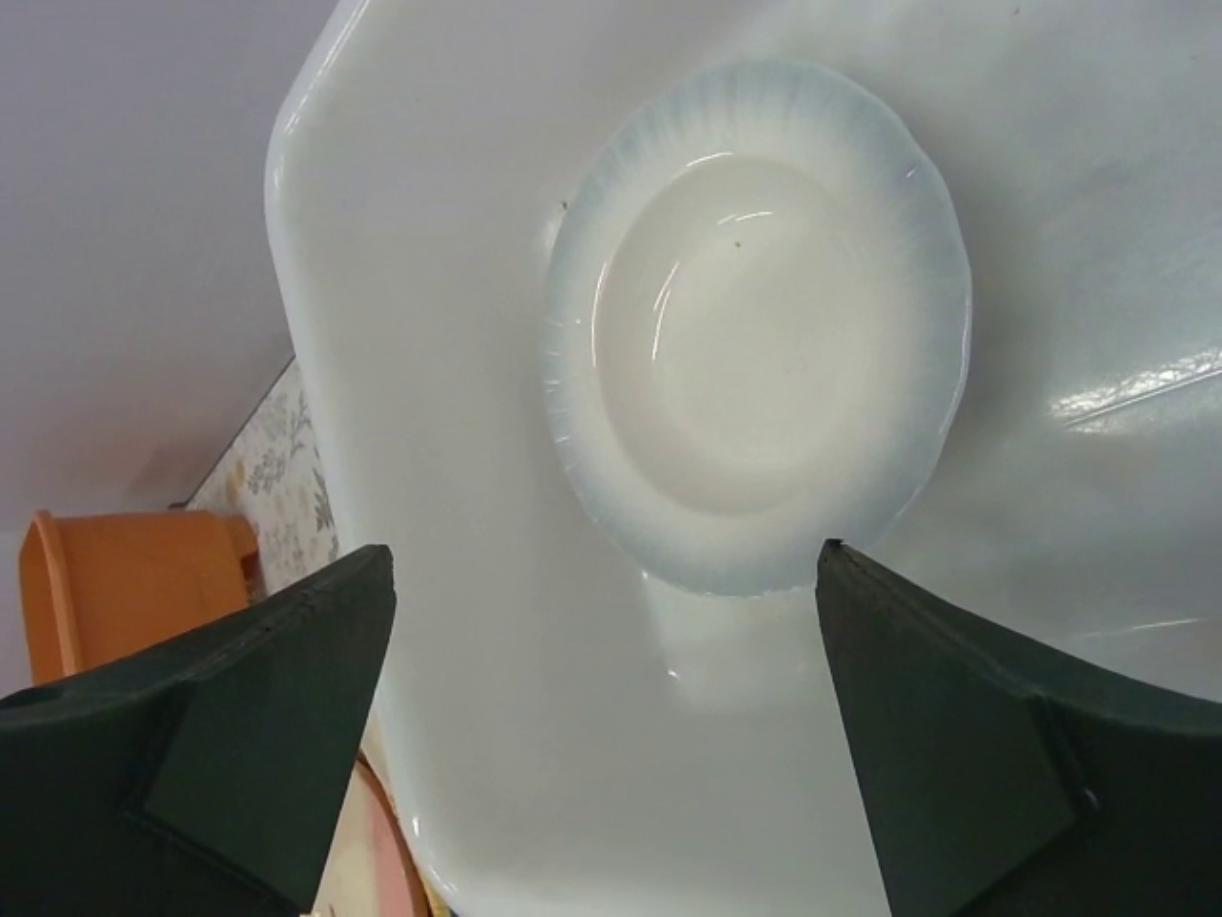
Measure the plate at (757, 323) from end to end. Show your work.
True size ≈ 18.0 cm
Edges: (756, 62), (756, 593)
Size in the image = 593 - 62 = 531 px
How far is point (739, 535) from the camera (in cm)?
27.5
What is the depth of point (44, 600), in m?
0.792
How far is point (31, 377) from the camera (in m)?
0.548
